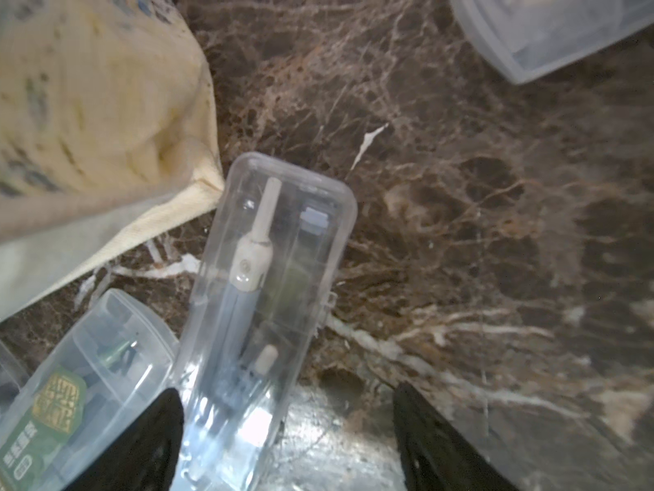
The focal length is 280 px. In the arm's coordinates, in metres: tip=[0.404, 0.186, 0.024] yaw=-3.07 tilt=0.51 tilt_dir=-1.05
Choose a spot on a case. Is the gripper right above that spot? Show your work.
Case: pixel (257, 237)
Going straight down, the gripper lands at: (293, 389)
Gap right in the picture ≈ -0.012 m
Gap up in the picture ≈ 0.052 m
Picture right, in the arm's axes = (cos(yaw), sin(yaw)) = (cos(-3.07), sin(-3.07)) = (-0.997, -0.072)
Picture up, in the arm's axes = (-sin(yaw), cos(yaw)) = (0.072, -0.997)
Move = gap right * picture right + gap up * picture up = -0.012 * (-0.997, -0.072) + 0.052 * (0.072, -0.997) = (0.016, -0.051) m
Target = tip + move = (0.404, 0.186) + (0.016, -0.051) = (0.420, 0.135) m
Length of the move = sqrt(0.016^2 + (-0.051)^2) = 0.053 m
Lined up (within 0.02 m)? 0.053 >= 0.02, so no
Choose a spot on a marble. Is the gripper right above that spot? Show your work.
Marble: pixel (508, 285)
Going straight down, the gripper lands at: (293, 389)
Gap right in the picture ≈ 0.070 m
Gap up in the picture ≈ 0.038 m
Picture right, in the arm's axes = (cos(yaw), sin(yaw)) = (cos(-3.07), sin(-3.07)) = (-0.997, -0.072)
Picture up, in the arm's axes = (-sin(yaw), cos(yaw)) = (0.072, -0.997)
Move = gap right * picture right + gap up * picture up = 0.070 * (-0.997, -0.072) + 0.038 * (0.072, -0.997) = (-0.067, -0.043) m
Target = tip + move = (0.404, 0.186) + (-0.067, -0.043) = (0.337, 0.143) m
Length of the move = sqrt((-0.067)^2 + (-0.043)^2) = 0.080 m
Lined up (within 0.02 m)? 0.080 >= 0.02, so no
